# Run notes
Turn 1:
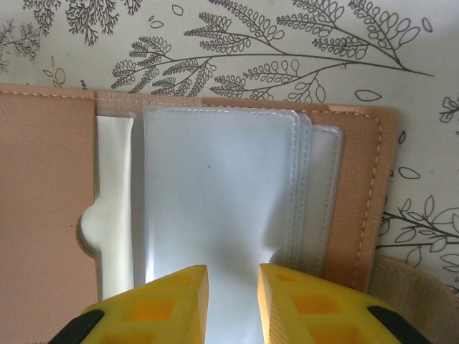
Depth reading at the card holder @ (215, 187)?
~9.5 centimeters

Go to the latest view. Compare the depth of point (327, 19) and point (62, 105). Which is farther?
point (62, 105)

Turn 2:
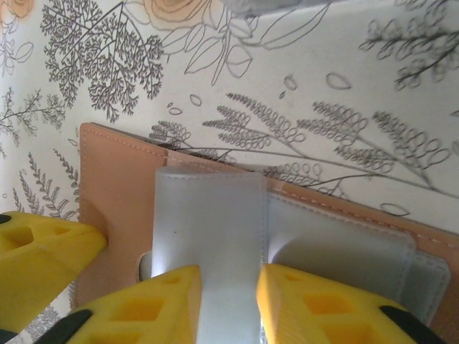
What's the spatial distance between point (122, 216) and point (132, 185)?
~1.7 centimeters

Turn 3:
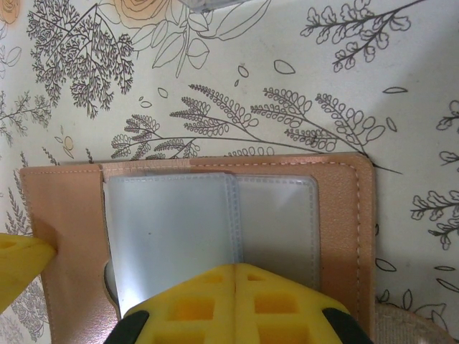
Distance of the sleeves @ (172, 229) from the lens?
~10.0 centimeters

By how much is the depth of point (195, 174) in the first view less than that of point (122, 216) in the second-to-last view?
3.1 centimeters

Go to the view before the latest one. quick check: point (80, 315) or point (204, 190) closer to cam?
point (80, 315)

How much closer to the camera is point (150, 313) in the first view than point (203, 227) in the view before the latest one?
2.1 centimeters

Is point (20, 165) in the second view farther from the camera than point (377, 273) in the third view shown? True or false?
true

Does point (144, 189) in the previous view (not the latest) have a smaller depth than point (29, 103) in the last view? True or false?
true

